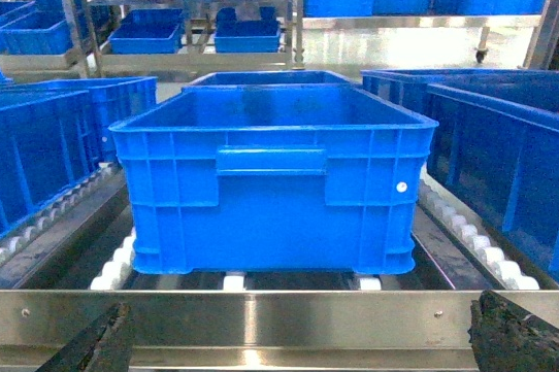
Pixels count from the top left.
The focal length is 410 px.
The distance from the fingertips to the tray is 31 cm.
